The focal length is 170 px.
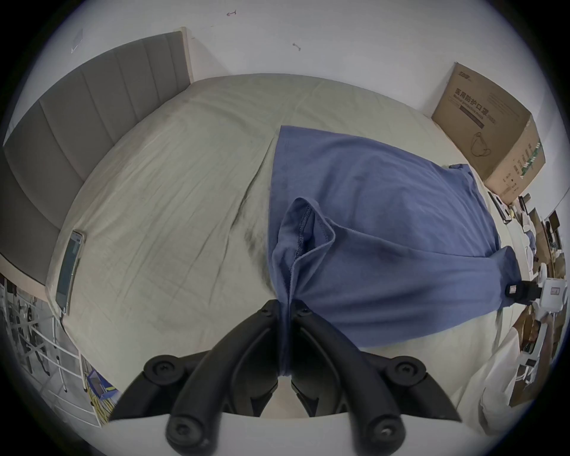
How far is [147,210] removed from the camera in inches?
7.79

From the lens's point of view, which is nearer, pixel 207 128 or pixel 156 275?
pixel 156 275

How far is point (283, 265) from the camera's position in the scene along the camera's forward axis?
15.8 cm

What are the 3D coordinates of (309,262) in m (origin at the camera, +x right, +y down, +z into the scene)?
(0.023, 0.033, 0.163)

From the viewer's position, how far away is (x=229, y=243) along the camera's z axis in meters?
0.185

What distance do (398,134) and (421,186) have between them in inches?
8.99

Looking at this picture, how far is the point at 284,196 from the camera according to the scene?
21.7 centimetres

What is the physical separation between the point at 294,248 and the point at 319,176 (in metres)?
0.125

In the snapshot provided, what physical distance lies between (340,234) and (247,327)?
0.470 ft

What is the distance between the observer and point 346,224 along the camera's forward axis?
0.195 m

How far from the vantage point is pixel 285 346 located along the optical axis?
0.267 ft

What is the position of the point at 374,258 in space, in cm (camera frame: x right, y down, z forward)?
(10.2, 3.4, 17.5)

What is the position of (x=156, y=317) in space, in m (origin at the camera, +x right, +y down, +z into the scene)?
(-0.143, 0.099, 0.135)

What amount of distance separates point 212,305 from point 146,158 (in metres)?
0.336

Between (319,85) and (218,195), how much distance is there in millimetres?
684

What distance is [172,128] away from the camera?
1.034 feet

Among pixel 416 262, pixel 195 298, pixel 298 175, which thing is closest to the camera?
pixel 195 298

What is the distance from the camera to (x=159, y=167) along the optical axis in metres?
0.243

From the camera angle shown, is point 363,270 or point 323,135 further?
point 323,135

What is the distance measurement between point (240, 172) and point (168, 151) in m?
0.189

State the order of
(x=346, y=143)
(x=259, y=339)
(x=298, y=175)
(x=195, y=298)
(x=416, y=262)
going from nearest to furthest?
(x=259, y=339) → (x=195, y=298) → (x=416, y=262) → (x=298, y=175) → (x=346, y=143)

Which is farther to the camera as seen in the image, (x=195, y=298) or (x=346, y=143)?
(x=346, y=143)

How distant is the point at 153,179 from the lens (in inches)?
9.00
